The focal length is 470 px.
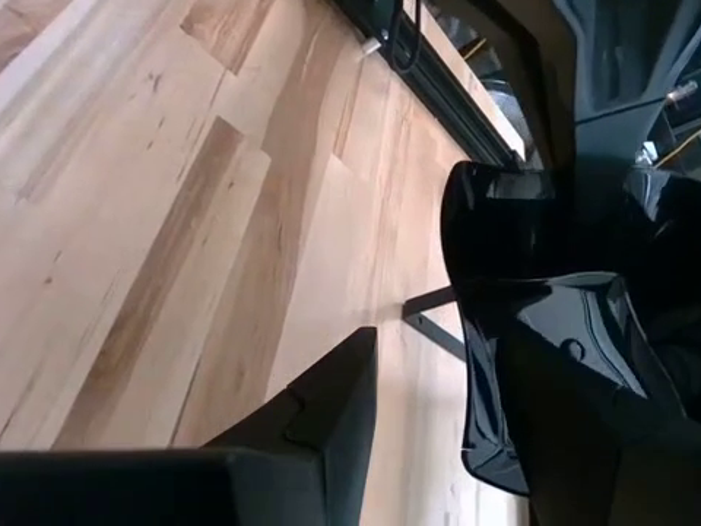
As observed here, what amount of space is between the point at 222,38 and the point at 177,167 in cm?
11.4

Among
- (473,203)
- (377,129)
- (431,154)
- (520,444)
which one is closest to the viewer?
(520,444)

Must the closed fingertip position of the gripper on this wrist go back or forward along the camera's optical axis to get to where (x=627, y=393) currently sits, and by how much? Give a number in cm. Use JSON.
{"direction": "back", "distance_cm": 3.9}

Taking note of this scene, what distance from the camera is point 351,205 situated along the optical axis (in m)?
0.383

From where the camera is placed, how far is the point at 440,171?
0.515 metres

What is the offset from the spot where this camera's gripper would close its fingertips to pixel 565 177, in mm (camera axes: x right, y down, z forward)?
(39, -45, 25)

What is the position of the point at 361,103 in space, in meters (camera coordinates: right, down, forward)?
(0.012, -0.146, 0.440)

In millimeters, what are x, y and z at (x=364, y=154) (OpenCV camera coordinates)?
(14, -94, 419)

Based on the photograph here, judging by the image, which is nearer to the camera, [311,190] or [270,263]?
[270,263]

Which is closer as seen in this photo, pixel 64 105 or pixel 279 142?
pixel 64 105

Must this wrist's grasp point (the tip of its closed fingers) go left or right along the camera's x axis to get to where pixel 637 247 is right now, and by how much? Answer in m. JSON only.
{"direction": "right", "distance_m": 0.066}

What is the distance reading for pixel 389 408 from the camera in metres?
0.342

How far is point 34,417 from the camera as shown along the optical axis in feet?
0.648

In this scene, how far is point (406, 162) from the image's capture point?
1.531 feet

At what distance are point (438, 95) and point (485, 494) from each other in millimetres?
417

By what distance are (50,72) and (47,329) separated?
0.409ft

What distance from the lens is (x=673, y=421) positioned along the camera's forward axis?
0.060 meters

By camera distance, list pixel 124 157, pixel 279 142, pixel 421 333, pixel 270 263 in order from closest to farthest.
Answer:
1. pixel 124 157
2. pixel 270 263
3. pixel 279 142
4. pixel 421 333

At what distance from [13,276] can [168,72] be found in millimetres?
149

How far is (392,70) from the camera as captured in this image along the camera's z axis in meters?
0.504

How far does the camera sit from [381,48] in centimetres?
48.8

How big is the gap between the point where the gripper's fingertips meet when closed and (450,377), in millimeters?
320

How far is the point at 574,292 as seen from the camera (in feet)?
0.441

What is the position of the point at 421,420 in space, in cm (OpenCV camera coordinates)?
(5.6, 12.1, 36.4)

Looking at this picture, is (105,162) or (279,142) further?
(279,142)

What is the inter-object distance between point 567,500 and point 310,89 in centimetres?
37.1

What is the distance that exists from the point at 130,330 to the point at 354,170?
8.90 inches
